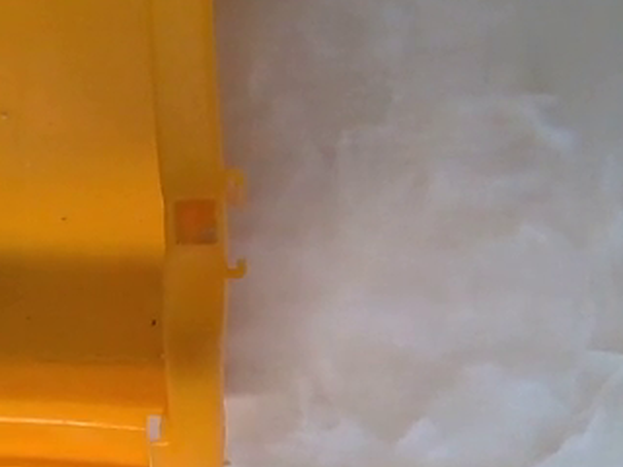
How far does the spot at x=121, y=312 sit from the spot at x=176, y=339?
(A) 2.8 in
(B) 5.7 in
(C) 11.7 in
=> A
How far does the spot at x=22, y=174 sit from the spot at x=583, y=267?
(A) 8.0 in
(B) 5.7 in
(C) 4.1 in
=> B
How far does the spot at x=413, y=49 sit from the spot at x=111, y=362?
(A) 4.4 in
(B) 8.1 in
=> A
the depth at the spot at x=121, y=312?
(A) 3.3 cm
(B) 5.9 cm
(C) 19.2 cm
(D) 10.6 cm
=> C
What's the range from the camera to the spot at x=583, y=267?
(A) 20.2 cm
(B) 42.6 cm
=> A
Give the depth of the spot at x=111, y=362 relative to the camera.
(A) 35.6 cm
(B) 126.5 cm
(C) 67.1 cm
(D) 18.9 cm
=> D
